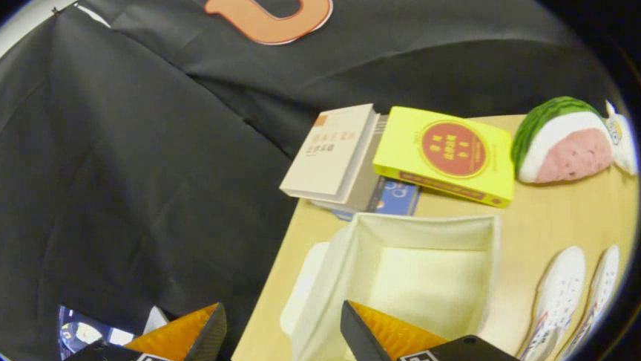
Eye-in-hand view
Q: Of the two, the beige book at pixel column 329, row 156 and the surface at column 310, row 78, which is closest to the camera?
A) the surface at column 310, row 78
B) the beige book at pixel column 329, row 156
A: B
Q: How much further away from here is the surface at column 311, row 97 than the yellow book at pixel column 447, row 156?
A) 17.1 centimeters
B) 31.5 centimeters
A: B
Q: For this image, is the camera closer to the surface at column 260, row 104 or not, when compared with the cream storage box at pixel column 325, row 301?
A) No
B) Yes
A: A
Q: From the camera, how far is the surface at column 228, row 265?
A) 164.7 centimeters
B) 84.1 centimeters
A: B
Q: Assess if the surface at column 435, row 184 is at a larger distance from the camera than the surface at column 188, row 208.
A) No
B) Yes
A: A
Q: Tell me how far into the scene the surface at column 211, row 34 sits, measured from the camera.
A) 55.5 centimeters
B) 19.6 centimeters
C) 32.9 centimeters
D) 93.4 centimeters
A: A
